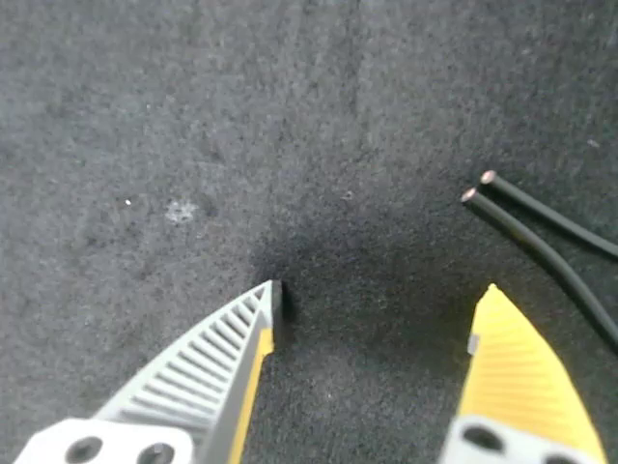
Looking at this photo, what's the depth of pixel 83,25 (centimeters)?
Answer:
Around 10.2 centimeters.
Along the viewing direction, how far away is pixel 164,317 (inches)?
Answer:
4.7 inches, roughly.
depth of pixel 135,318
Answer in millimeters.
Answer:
Around 119 millimeters.
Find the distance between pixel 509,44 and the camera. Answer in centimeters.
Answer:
Estimated at 9.9 centimeters.
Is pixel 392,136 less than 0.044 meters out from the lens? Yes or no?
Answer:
no
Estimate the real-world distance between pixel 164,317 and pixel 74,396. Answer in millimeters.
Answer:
~37 millimeters
